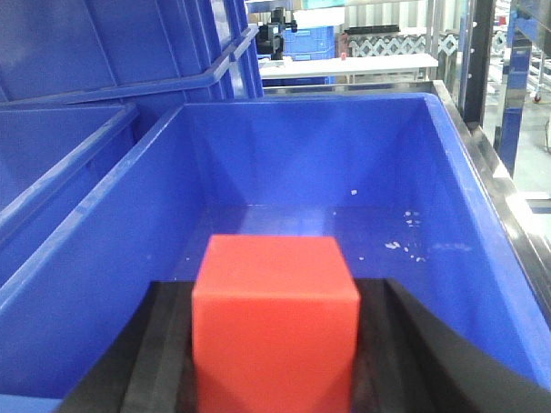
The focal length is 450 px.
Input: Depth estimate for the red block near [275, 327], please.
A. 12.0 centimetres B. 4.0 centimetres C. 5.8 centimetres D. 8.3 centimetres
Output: D
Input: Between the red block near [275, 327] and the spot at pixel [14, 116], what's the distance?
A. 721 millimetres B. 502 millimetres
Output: A
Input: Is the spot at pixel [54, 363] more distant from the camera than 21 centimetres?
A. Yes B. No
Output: A
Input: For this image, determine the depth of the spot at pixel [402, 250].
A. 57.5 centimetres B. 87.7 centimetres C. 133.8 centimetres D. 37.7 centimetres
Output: A
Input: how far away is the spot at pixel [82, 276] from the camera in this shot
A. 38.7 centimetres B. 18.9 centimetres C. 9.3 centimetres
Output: A
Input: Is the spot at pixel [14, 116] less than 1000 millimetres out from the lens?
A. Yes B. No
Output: A
